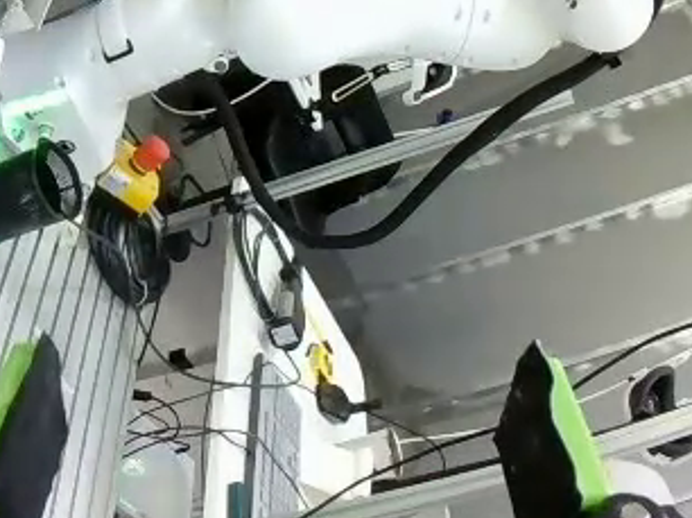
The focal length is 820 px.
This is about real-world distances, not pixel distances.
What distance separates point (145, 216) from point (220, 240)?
6.36 inches

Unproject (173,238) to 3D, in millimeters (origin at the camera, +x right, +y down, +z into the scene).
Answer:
(-249, -28, 1168)

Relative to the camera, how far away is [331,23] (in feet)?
2.46

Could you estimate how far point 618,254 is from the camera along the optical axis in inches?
124.63

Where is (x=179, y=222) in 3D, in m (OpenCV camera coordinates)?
(-0.240, -0.051, 1.170)

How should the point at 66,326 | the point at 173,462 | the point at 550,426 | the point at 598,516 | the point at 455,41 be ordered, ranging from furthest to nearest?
the point at 173,462, the point at 66,326, the point at 455,41, the point at 550,426, the point at 598,516

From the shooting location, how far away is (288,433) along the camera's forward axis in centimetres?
114.1

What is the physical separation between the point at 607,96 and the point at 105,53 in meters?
3.32

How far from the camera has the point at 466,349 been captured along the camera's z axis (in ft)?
10.50

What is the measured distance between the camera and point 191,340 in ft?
3.59

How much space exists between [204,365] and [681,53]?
3377 millimetres

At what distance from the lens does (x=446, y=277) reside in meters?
3.43

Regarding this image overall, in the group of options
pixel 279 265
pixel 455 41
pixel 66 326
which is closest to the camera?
pixel 455 41

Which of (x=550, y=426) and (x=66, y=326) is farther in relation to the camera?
(x=66, y=326)

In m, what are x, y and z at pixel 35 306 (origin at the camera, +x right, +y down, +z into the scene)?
(-0.331, 0.056, 0.837)

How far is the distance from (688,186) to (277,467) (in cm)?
268.5

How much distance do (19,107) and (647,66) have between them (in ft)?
11.46

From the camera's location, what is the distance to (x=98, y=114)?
0.86m

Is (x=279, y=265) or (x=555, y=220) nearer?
(x=279, y=265)

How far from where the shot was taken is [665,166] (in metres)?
3.34

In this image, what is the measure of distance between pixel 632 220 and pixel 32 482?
335.1 cm

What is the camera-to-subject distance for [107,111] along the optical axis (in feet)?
2.86

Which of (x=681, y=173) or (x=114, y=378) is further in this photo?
(x=681, y=173)
